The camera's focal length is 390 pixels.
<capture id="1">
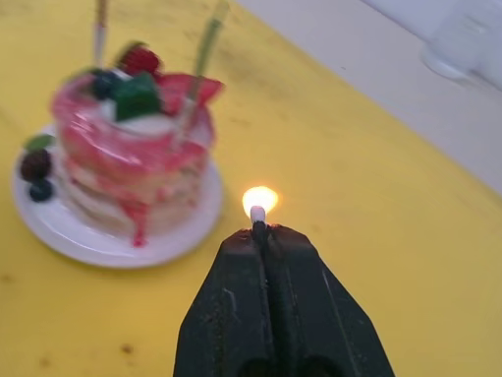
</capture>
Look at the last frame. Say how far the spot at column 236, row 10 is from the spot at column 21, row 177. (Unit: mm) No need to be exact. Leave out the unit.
347
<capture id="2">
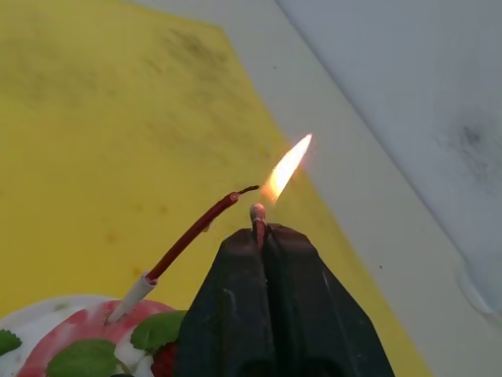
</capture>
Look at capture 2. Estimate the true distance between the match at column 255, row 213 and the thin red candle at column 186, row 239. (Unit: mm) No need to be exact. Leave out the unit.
22
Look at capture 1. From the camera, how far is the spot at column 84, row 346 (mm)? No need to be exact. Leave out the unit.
181
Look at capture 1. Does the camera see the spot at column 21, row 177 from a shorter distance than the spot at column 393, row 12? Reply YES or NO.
YES
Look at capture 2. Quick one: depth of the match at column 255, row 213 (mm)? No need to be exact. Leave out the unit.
111
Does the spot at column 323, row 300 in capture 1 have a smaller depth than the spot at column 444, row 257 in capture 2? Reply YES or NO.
YES
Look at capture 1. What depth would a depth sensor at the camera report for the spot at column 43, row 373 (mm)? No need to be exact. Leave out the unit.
166
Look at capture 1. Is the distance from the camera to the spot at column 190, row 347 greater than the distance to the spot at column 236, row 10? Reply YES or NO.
NO
